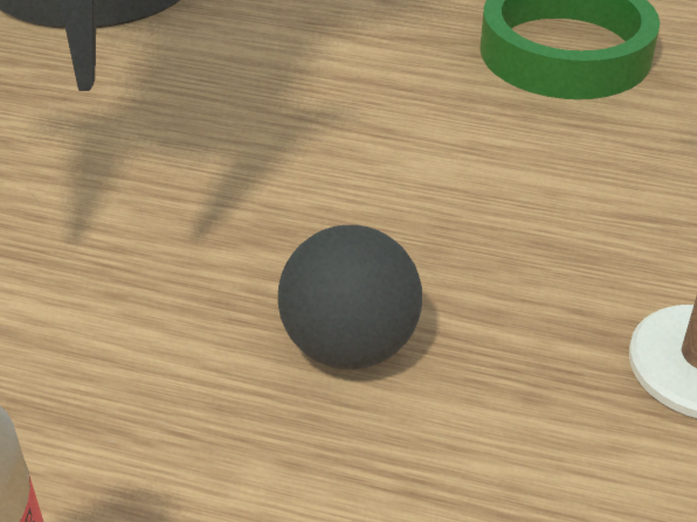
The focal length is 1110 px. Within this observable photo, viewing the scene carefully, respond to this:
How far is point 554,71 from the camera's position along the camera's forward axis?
0.582 metres

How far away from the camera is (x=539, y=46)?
1.922 feet

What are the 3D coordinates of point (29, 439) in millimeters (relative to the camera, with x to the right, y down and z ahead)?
(-120, 67, 419)

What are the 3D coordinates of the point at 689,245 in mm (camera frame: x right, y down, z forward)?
(154, -7, 503)

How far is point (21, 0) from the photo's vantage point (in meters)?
0.636

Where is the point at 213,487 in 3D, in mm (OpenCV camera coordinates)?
(-49, 82, 403)

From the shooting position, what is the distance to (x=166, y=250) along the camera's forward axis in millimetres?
500

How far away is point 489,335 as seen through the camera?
46.0 cm

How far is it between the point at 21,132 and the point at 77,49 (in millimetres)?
207

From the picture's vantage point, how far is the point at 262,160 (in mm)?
550

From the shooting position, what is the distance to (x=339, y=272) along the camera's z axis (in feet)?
1.344

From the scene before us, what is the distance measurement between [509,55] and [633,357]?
21.3 centimetres

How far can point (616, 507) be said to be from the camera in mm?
397

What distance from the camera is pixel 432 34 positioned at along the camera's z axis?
0.641m

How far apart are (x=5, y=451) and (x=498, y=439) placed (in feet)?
0.677
